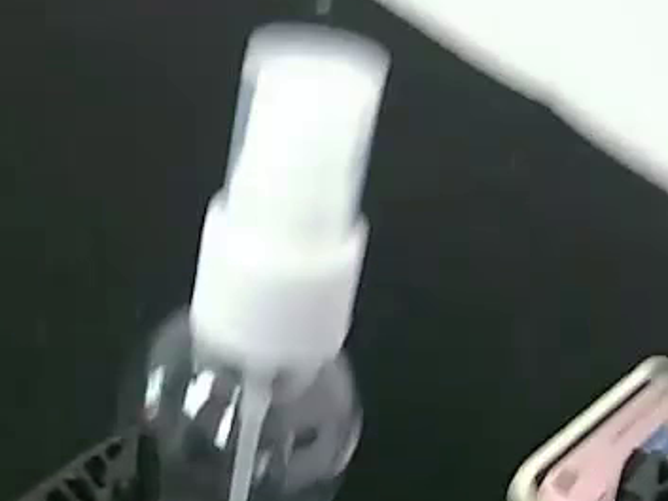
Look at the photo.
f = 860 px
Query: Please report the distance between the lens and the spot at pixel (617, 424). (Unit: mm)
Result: 254mm
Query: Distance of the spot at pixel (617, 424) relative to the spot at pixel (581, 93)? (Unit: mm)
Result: 197mm
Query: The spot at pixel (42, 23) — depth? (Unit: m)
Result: 0.293m
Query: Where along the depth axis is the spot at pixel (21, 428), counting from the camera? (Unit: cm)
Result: 20.2cm
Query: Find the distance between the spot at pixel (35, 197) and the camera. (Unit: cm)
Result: 24.7cm
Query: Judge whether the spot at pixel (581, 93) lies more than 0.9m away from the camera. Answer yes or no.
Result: no
